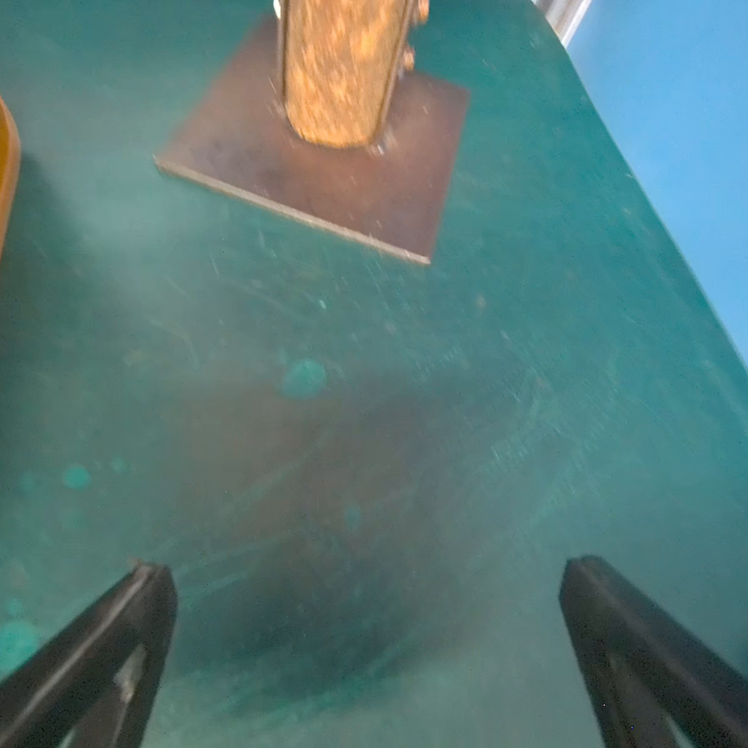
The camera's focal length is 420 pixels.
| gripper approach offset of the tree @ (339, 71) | 18.8 cm |
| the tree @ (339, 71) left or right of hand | Left |
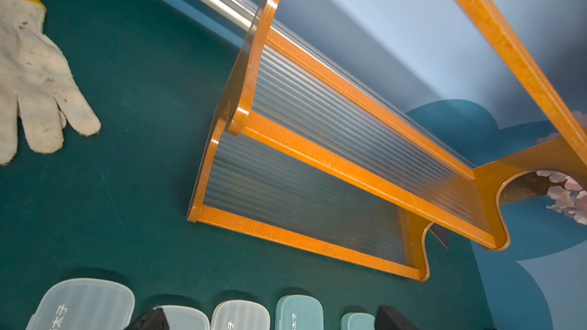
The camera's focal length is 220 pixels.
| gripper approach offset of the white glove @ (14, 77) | 19.6 cm |
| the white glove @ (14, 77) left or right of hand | Left |
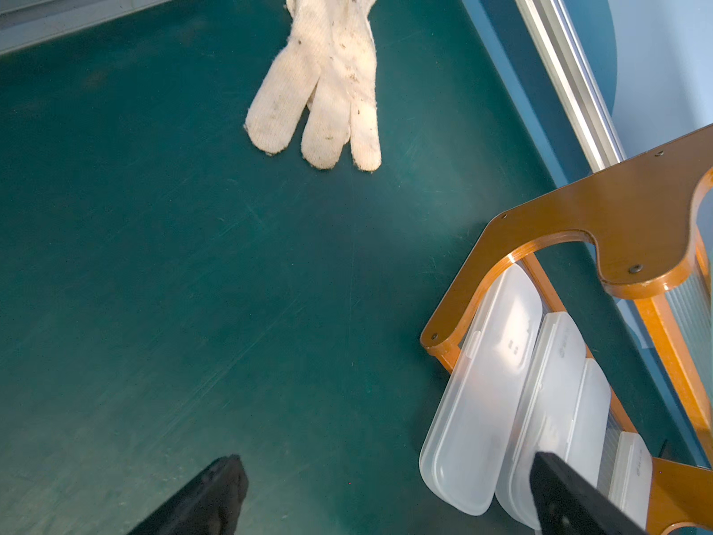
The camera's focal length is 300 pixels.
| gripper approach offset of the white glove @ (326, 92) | 20.4 cm |
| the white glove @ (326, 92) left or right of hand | Left |
